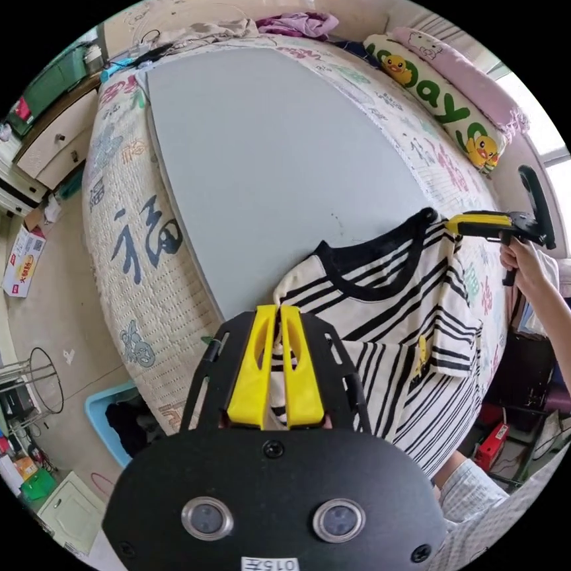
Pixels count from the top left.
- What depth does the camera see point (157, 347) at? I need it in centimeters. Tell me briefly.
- In camera coordinates, point (157, 347) has a depth of 21.4 centimeters.
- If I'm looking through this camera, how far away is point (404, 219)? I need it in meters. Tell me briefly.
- The depth of point (404, 219) is 0.314 meters.
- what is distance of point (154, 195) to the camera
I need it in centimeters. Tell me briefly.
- The camera is separated from point (154, 195) by 23.3 centimeters.
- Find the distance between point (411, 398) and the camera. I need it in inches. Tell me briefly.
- The estimated depth of point (411, 398) from the camera is 10.1 inches.
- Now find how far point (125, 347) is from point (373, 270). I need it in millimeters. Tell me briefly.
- Taking depth into account, point (373, 270) and point (125, 347) are 398 millimeters apart.
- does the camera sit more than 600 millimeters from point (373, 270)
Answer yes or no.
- No
